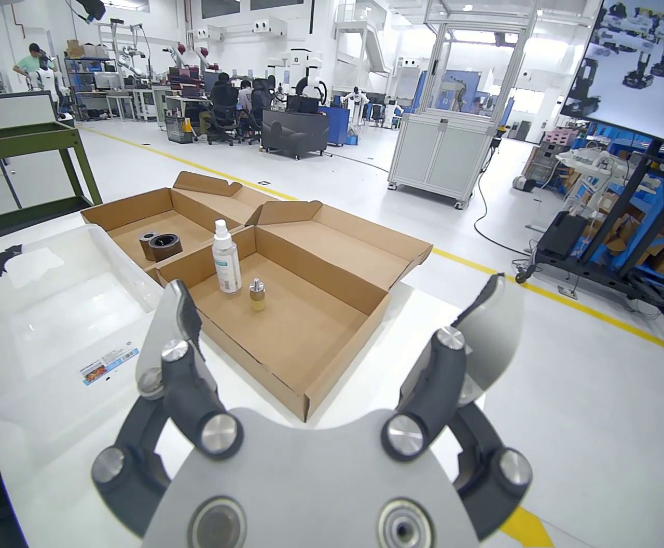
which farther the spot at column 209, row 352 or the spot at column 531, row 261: spot at column 531, row 261
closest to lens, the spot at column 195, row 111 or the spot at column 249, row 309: spot at column 249, row 309
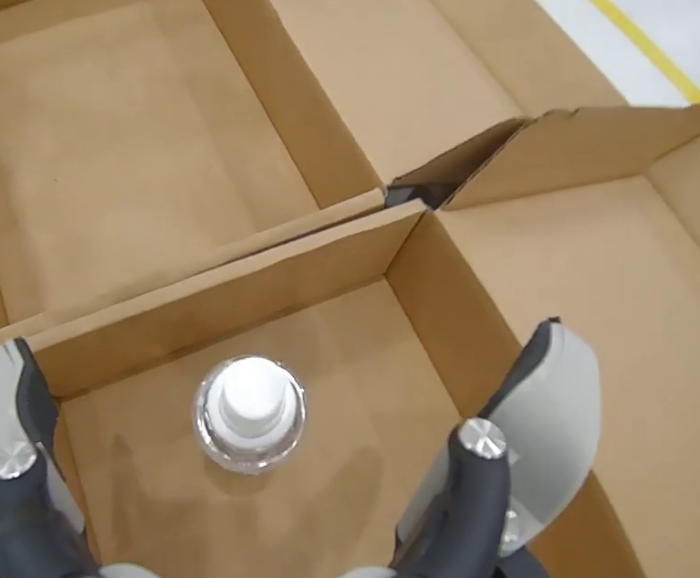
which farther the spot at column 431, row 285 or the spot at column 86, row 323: spot at column 431, row 285
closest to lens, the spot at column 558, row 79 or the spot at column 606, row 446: spot at column 606, row 446
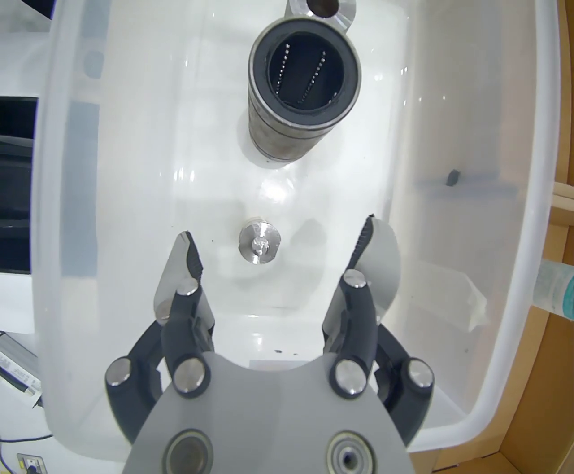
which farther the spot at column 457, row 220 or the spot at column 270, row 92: spot at column 457, row 220
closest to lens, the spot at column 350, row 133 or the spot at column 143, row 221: spot at column 143, row 221
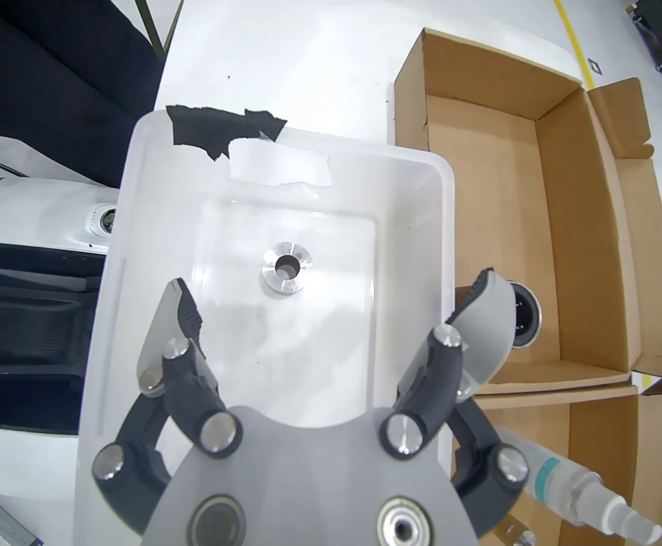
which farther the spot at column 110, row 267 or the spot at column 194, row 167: spot at column 194, row 167
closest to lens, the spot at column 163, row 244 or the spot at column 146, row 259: spot at column 146, row 259
